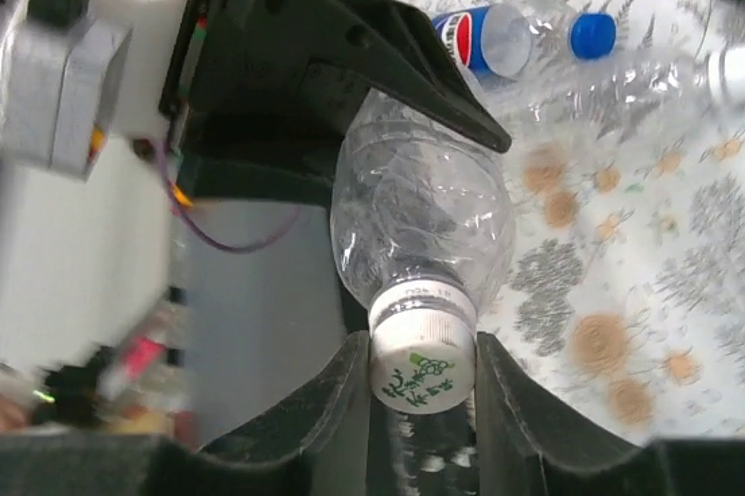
Operator: How far across, left or right, is the blue-labelled bottle at (501, 38) from the jaws?
Robot: right by 55 mm
Operator: What direction, left or right, puts the gripper in line with the blue cap at (590, 38)?
Robot: right
Operator: Distance, please: fingertips to the white ribbed cap at (423, 348).
Robot: approx. 14 mm
Operator: how much further does the gripper need to advance to be level with the blue-labelled bottle at (501, 38)
Robot: approx. 332 mm
